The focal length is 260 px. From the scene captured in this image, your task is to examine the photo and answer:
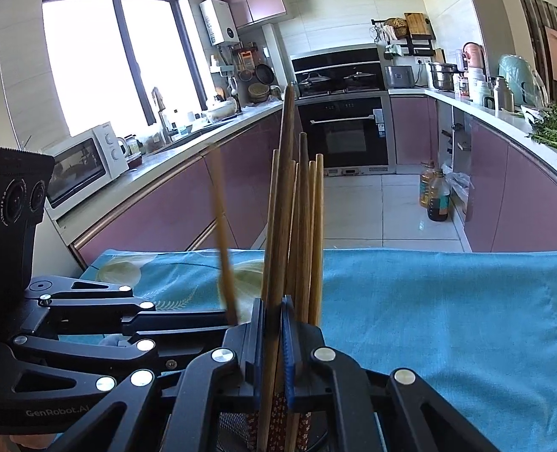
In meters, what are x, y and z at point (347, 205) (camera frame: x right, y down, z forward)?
(0.530, -0.164, 1.952)

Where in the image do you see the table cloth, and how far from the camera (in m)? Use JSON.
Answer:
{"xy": [457, 329], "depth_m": 0.198}

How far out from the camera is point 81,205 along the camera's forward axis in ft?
2.42

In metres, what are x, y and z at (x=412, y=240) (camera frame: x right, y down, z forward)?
(0.817, 0.081, 1.433)

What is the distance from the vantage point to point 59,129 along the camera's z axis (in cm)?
87.2

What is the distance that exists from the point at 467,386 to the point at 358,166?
7.734ft

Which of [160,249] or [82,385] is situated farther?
[160,249]

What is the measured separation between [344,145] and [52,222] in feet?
7.42

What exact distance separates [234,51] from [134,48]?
1.19 meters

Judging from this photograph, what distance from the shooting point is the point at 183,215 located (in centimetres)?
102.1

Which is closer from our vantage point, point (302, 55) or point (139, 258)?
point (139, 258)

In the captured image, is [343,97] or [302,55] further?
[302,55]

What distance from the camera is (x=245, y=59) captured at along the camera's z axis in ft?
7.68

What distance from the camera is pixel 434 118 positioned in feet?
5.61

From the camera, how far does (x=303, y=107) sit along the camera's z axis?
2.18m

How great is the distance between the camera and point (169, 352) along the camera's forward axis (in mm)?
96

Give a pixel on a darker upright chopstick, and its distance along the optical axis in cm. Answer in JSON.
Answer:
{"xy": [286, 186], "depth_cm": 13.4}

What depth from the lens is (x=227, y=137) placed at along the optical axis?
4.423 ft

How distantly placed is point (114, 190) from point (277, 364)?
34.61 inches
